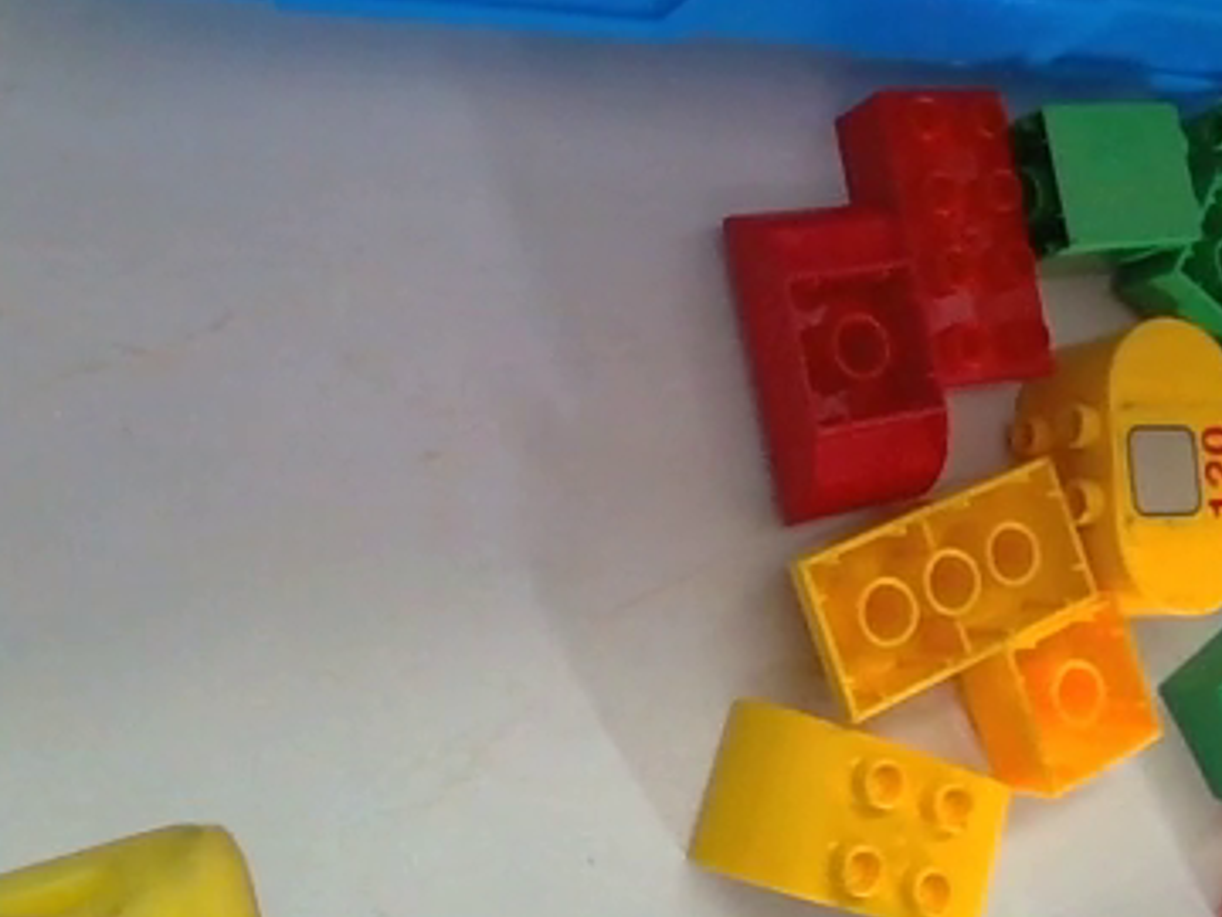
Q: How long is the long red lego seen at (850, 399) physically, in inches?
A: Roughly 2 in.
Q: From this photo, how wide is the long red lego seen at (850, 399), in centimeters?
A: Roughly 4 cm.
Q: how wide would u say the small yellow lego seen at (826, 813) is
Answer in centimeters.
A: Roughly 3 cm.
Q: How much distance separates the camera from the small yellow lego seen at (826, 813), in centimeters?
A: Roughly 25 cm.
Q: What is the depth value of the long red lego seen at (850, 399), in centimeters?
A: Roughly 26 cm.
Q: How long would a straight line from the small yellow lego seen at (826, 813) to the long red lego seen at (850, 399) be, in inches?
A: Roughly 3 in.
